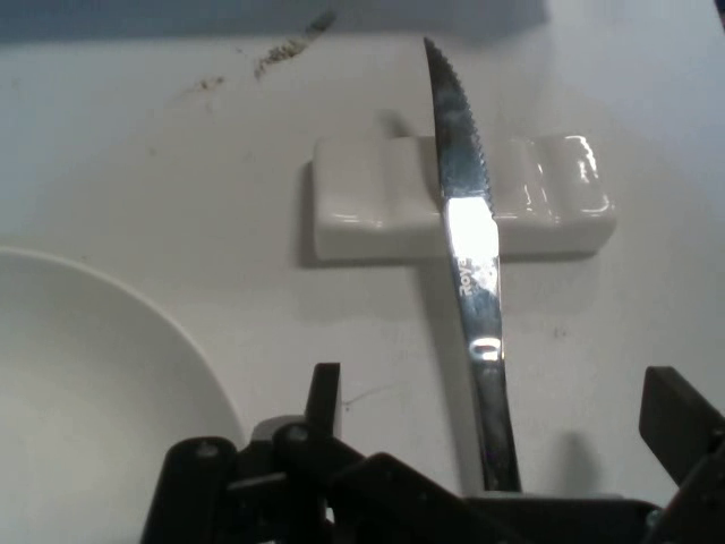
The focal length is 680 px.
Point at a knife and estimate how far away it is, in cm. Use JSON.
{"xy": [471, 229], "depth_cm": 22.6}
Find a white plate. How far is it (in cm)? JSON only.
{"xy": [104, 384], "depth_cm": 20.3}
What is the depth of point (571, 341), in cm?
23.2
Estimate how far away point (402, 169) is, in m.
0.233
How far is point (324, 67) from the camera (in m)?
0.275
